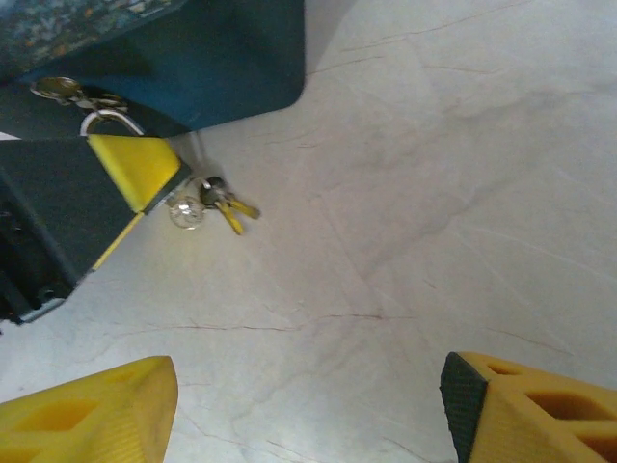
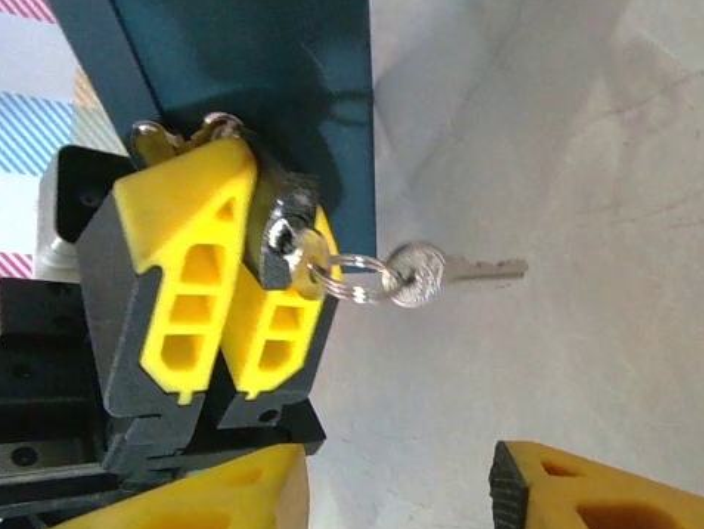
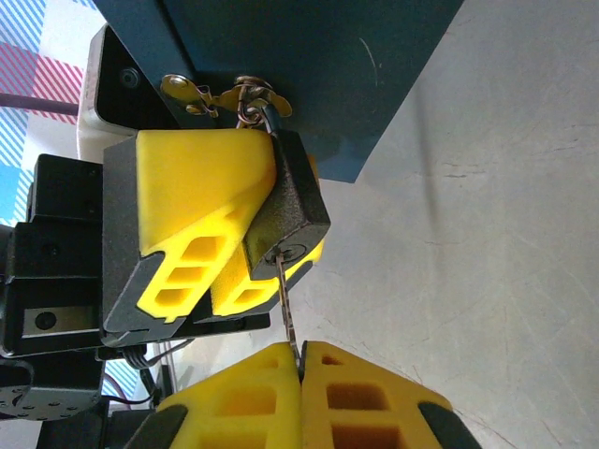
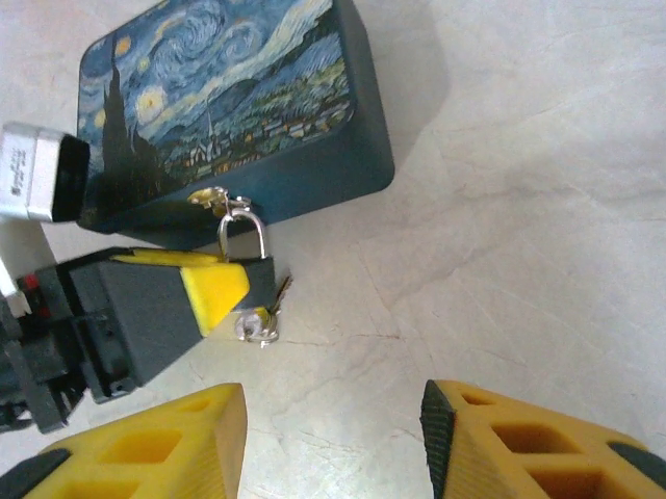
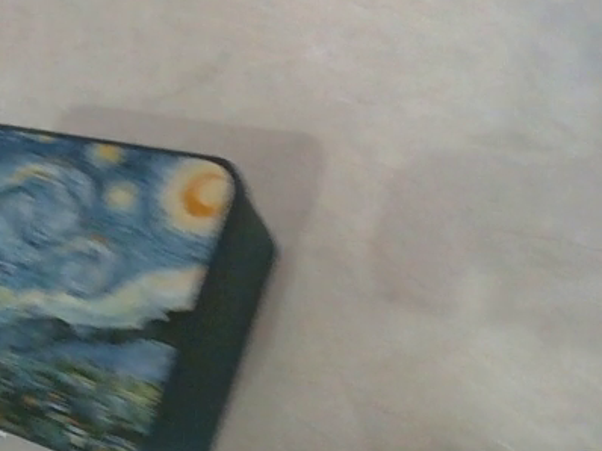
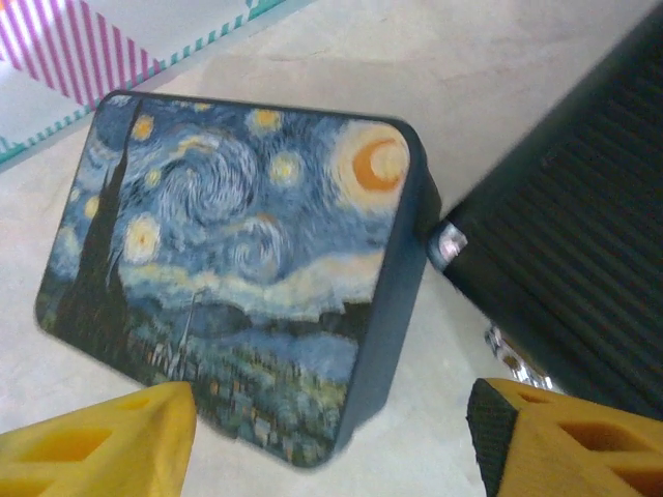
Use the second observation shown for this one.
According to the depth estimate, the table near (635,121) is 15 centimeters from the camera.
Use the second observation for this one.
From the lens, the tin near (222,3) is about 14 centimeters away.
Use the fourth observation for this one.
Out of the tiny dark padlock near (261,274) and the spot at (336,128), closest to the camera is the spot at (336,128).
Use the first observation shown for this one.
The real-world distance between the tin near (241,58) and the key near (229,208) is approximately 7 centimeters.
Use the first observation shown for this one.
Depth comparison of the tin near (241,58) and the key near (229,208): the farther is the key.
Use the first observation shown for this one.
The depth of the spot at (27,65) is 15 centimeters.
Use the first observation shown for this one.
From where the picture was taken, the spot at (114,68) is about 15 centimeters away.
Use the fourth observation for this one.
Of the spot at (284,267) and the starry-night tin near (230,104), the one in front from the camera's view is the starry-night tin near (230,104).
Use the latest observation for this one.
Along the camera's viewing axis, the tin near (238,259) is 16 centimeters out.
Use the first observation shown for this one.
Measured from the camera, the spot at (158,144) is 17 centimeters away.
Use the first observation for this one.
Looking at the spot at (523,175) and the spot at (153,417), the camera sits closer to the spot at (153,417).
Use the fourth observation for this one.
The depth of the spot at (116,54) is 25 centimeters.
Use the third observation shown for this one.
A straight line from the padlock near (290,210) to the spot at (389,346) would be 10 centimeters long.
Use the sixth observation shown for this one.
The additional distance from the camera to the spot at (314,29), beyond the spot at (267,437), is 11 centimeters.
